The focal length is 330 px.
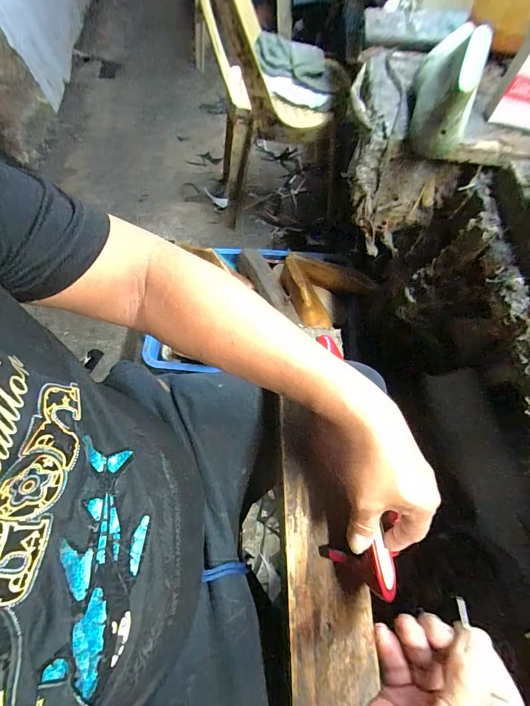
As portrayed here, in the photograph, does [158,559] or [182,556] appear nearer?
[158,559]

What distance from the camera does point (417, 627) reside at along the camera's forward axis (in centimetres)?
23.0

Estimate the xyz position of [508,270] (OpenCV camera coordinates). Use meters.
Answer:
(0.286, -0.097, 0.382)

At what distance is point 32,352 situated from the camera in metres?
0.207

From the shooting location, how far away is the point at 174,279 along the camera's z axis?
0.897 ft

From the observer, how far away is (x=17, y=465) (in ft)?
0.610

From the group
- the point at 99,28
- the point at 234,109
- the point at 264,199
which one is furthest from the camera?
the point at 99,28

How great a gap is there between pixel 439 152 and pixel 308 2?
149.3 centimetres

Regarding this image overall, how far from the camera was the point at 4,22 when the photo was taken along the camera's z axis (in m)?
1.367

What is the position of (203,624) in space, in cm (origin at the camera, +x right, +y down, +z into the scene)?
(-6.5, 28.6, 34.4)

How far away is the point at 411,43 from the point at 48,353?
0.685m

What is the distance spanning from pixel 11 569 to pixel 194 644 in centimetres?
24.3

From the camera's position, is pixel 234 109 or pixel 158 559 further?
pixel 234 109

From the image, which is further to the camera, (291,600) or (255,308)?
(291,600)

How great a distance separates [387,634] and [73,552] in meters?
0.230

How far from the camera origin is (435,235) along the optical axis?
20.56 inches

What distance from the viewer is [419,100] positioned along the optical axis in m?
0.401

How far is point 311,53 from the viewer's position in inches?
36.25

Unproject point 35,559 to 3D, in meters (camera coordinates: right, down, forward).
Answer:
(-0.136, 0.122, 0.193)

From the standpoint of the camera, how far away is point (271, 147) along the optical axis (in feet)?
4.441

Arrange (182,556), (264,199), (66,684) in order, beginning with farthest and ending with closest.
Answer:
(264,199)
(182,556)
(66,684)

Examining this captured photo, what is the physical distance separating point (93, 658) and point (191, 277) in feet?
0.877

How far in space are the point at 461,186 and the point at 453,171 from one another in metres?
0.025
